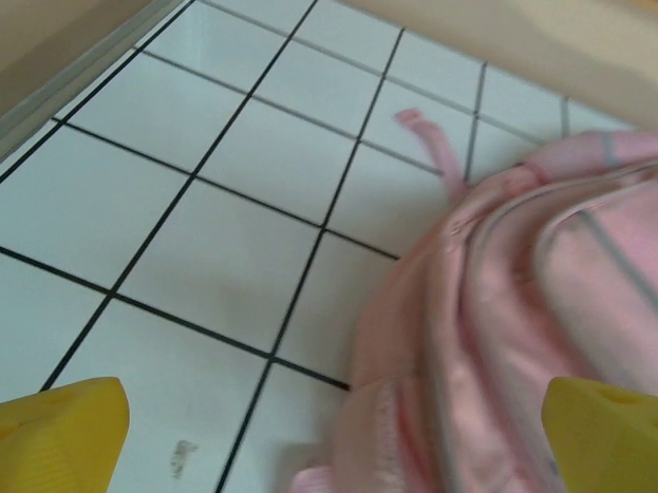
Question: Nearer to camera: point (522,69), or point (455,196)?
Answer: Point (455,196).

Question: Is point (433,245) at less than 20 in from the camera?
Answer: Yes.

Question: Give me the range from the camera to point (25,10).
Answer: About 12.0 in.

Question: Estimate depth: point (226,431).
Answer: About 8.5 in.

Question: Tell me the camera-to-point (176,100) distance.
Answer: About 12.9 in.

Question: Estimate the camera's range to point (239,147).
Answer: About 12.5 in.

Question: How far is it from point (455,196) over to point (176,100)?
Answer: About 9.3 in.

